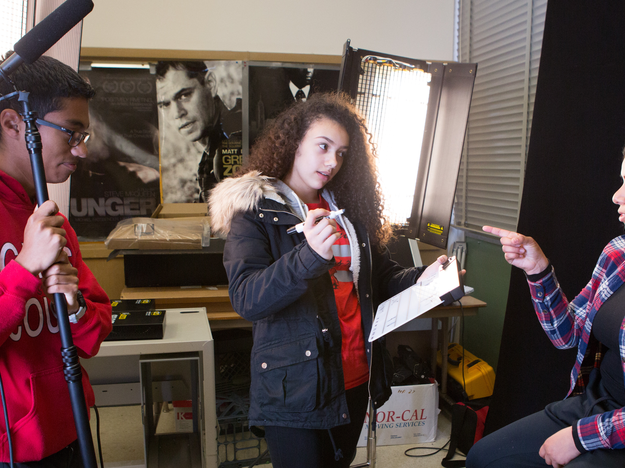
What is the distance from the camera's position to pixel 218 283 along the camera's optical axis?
8.35 ft

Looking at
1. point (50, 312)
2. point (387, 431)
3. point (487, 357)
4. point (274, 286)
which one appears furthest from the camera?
point (487, 357)

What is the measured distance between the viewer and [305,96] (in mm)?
2900

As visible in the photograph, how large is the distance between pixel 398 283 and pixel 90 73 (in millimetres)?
2206

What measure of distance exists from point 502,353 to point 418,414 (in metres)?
0.52

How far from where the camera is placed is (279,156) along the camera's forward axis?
4.66ft

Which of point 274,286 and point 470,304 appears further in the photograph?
point 470,304

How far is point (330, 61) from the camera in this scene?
293cm

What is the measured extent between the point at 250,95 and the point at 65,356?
2325 millimetres

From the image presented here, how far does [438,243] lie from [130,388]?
4.86 ft

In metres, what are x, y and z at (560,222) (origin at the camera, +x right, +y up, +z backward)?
(1.03, 0.05, -2.04)

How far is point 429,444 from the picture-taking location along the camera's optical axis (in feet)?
8.15

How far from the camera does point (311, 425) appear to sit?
3.98 ft

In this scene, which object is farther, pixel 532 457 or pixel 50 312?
pixel 532 457

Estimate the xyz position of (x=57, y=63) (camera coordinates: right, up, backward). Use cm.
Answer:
(-46, 31, -93)

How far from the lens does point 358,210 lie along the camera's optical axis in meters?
1.50

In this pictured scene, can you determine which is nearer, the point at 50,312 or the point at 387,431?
the point at 50,312

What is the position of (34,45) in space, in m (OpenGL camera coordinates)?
(-0.38, 0.26, -0.71)

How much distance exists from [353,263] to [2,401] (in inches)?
32.5

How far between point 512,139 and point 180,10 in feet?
6.66

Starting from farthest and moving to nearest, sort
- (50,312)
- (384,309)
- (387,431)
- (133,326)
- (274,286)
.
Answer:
(387,431) → (133,326) → (384,309) → (274,286) → (50,312)

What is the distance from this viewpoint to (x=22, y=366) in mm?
899

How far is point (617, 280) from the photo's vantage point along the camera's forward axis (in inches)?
51.8
